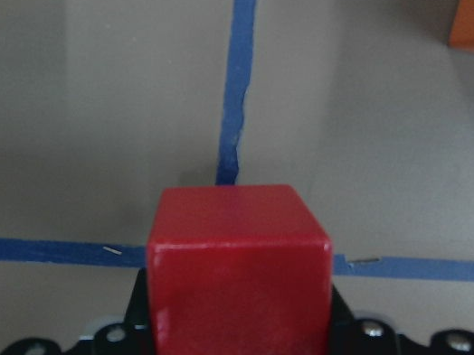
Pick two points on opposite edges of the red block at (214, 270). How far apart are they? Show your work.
True size: about 5.1 cm
Edge pixels: (147, 270), (330, 270)
Apparent size = 330 - 147 = 183 px
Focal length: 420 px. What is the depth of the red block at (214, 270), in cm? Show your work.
Depth = focal length * true size / apparent size = 420 * 5.1 / 183 = 11.7 cm
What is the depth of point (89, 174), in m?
0.167
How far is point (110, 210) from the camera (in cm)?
17.0
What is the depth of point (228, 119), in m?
0.167
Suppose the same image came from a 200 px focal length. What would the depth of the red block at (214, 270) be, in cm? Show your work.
Depth = focal length * true size / apparent size = 200 * 5.1 / 183 = 5.6 cm
